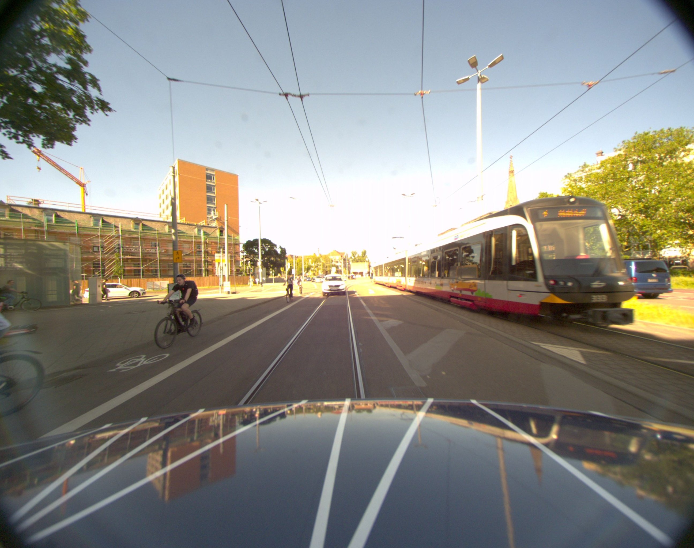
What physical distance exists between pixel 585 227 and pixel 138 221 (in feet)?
202

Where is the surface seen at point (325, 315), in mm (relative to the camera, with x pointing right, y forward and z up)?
(-967, 10366, -1632)

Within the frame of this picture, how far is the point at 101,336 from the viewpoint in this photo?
736 centimetres

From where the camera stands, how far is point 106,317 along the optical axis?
10.9m

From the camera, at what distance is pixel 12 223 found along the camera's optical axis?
35638 millimetres

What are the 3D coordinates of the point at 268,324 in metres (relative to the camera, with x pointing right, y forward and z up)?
(-2.88, 8.80, -1.73)

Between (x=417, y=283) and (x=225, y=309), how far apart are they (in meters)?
11.2

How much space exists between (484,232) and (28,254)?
2405 centimetres

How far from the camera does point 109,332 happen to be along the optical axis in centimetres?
792

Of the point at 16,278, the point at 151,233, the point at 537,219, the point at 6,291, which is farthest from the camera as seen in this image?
the point at 151,233

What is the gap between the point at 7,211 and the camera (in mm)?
35681

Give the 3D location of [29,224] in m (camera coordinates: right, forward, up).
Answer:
(-48.08, 36.71, 7.82)

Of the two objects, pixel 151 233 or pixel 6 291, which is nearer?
pixel 6 291

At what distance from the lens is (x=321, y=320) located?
29.6ft

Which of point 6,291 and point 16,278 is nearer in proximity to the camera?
point 6,291

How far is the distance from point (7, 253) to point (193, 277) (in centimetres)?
3513

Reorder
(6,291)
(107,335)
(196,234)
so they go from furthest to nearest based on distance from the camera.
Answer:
1. (196,234)
2. (6,291)
3. (107,335)

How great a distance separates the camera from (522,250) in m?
6.22

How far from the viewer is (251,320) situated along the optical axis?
31.8 feet

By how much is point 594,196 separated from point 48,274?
25.5 m

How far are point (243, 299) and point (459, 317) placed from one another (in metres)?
14.6

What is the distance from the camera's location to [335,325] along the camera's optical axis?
8.16 metres

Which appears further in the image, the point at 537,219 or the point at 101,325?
the point at 101,325
